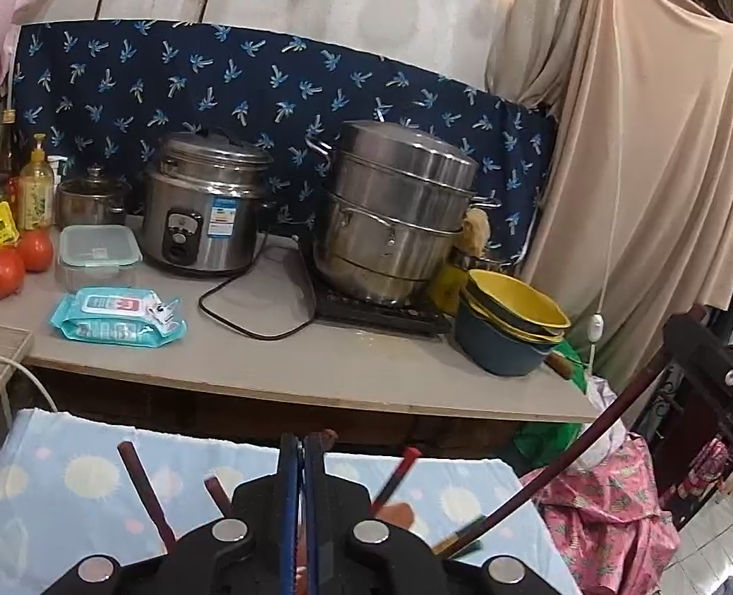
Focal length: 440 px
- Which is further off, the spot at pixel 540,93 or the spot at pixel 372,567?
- the spot at pixel 540,93
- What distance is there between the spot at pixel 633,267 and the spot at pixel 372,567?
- 1393 mm
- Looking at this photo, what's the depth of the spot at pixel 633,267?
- 1171 mm
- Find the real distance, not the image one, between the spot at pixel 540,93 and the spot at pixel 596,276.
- 554 mm
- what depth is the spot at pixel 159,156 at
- 723 mm
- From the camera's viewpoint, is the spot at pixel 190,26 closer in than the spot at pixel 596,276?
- yes
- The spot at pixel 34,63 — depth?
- 718 mm
